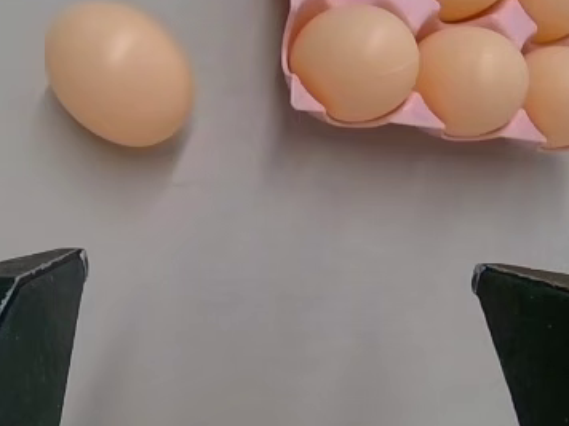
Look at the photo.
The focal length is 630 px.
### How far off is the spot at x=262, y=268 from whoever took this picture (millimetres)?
about 203mm

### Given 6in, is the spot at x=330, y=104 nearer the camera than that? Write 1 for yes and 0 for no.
0

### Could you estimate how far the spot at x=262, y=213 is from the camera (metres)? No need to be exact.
about 0.21m

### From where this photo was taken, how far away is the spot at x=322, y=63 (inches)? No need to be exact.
about 8in

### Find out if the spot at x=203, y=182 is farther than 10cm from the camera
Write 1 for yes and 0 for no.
1

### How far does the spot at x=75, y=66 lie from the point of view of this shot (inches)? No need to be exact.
about 7in

